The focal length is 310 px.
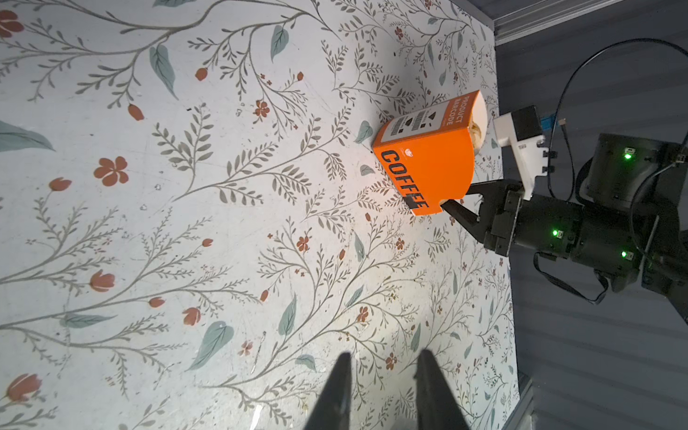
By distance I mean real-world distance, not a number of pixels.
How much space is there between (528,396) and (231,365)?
27.51 inches

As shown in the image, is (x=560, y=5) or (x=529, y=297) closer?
(x=560, y=5)

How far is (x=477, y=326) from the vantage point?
0.518 metres

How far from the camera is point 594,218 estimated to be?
0.914 ft

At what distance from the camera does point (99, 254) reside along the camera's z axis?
205 mm

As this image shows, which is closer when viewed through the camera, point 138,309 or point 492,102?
point 138,309

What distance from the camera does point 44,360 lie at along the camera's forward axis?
0.193 meters

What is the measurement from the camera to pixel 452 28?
0.464 m

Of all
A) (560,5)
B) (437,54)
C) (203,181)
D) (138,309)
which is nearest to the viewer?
(138,309)

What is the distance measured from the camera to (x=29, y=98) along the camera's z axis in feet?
0.603

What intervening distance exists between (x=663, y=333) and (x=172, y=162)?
2.488 feet

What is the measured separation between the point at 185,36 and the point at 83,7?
5.2 centimetres

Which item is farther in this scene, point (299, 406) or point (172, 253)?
point (299, 406)

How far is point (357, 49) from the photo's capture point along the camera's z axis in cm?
33.3

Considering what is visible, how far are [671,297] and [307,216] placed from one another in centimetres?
31.4

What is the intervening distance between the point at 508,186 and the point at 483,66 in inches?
12.75

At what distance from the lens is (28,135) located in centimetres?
18.4

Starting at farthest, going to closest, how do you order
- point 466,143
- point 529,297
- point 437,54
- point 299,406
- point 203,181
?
point 529,297 → point 437,54 → point 299,406 → point 466,143 → point 203,181

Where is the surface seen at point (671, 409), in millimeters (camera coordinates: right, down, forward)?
(574, 319, 506)

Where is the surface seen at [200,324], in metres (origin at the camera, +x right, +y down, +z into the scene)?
(-0.098, 0.071, 0.242)

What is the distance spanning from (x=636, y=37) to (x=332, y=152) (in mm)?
583

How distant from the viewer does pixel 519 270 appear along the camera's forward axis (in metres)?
0.674

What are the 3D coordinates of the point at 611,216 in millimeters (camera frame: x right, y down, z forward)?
(257, 2, 272)
